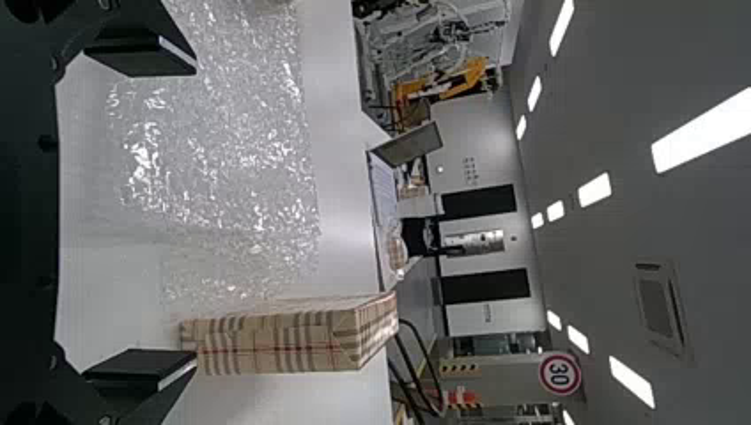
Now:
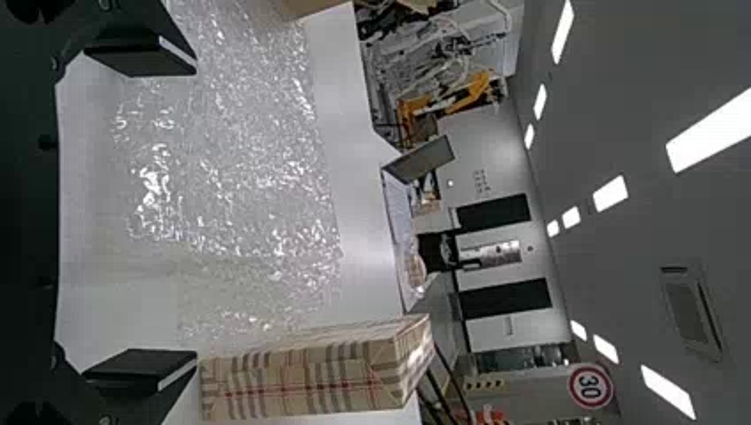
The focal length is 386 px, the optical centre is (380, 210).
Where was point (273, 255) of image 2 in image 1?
[253, 230]
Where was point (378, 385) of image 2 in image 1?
[338, 349]
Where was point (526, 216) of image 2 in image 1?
[512, 207]
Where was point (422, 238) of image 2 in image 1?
[406, 222]
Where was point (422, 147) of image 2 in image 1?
[411, 133]
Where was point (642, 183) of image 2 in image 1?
[626, 181]
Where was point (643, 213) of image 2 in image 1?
[625, 211]
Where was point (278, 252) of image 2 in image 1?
[259, 227]
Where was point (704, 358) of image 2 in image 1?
[667, 352]
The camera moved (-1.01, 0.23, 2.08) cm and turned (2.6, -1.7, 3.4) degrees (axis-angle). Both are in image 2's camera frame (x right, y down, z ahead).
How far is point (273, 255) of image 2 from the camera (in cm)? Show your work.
Same point in image 1: (253, 230)
Lens distortion: small
Without the rotation = (253, 230) rotated by (-2.6, 1.7, -3.4) degrees = (267, 254)
Parallax in x = 267 − 273 = -6 px, too small to triangulate
Depth by eye ≈ 28.1 cm
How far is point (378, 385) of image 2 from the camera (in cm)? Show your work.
Same point in image 1: (338, 349)
Lens distortion: small
Without the rotation = (338, 349) rotated by (-2.6, 1.7, -3.4) degrees = (358, 371)
Parallax in x = 358 − 378 = -20 px
Pixels from centre = 358 − 380 = -22 px
Depth = (focal length × move right − pixels from centre × move ahead) / parallax = (386 × (-1.01) − (-22) × 2.08) / (-20) = (-389.86 − (-45.76)) / (-20) = -344.1 / (-20) = 17.2 cm
